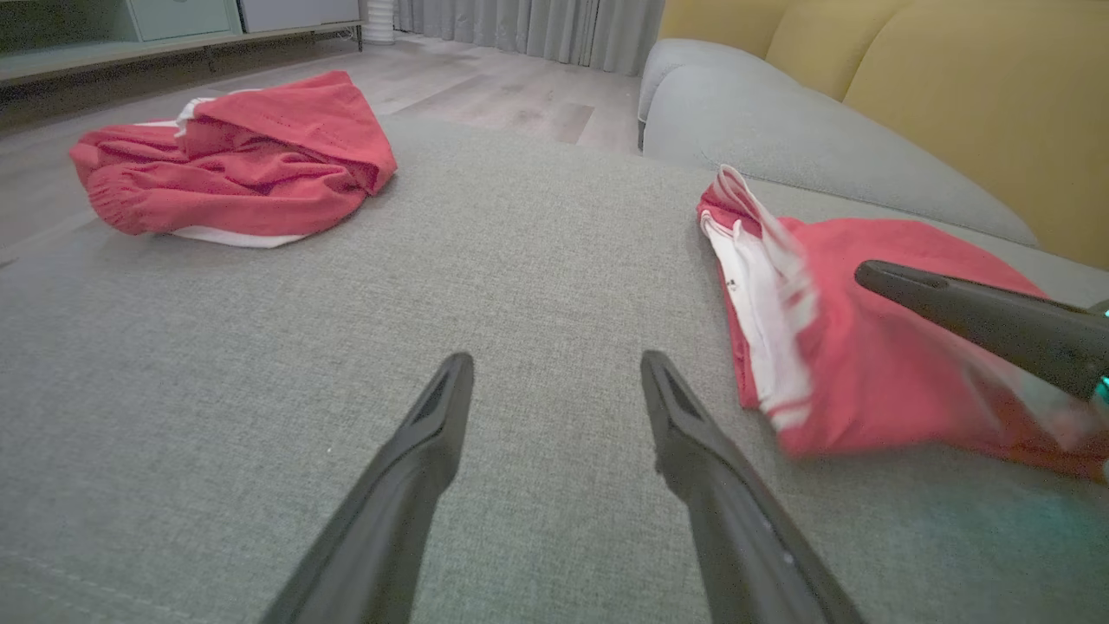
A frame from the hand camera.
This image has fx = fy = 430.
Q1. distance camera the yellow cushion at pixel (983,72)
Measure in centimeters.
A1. 82.8 centimeters.

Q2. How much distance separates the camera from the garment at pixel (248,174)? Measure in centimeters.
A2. 23.0 centimeters.

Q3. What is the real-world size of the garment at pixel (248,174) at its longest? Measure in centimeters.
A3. 15.8 centimeters.

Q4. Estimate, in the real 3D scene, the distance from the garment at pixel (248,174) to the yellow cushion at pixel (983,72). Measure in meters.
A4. 1.305 meters.

